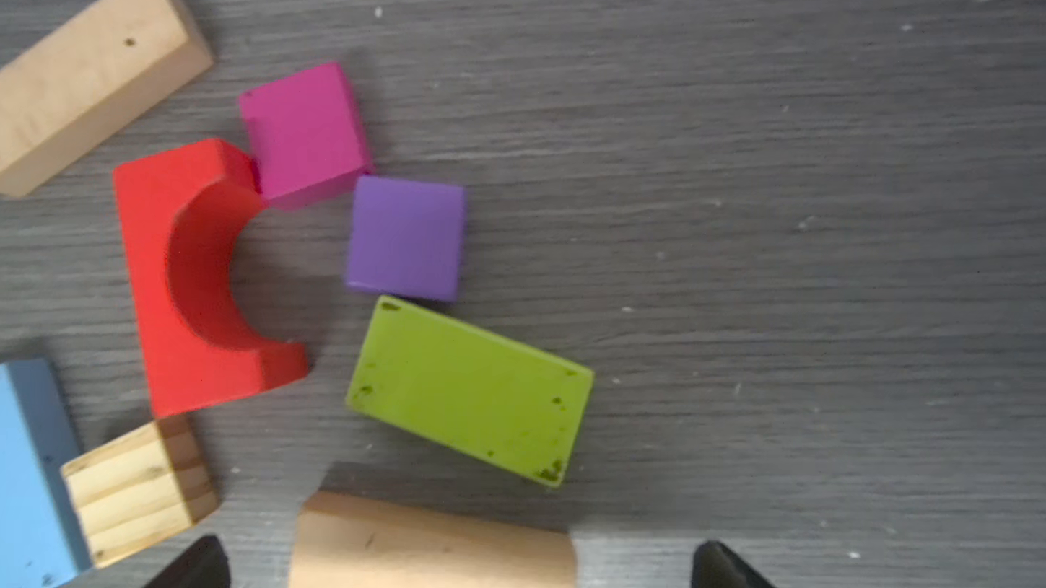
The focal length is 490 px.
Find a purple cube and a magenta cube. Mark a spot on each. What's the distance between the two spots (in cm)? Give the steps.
Purple cube: at (406, 237), depth: about 12.9 cm
Magenta cube: at (304, 133), depth: about 13.3 cm
Offset in the image plane: about 3.9 cm
Depth offset = 13.3 - 12.9 = 0.4 cm
Straight-line distance = sqrt(offset in the image plane^2 + depth offset^2) = sqrt(3.9^2 + 0.4^2) = 3.9 cm
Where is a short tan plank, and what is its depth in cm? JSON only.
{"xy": [432, 574], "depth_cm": 12.7}
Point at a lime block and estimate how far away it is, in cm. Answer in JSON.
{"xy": [471, 397], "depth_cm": 12.7}
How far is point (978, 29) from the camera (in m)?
0.136
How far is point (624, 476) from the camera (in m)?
0.137
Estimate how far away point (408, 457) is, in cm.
14.3
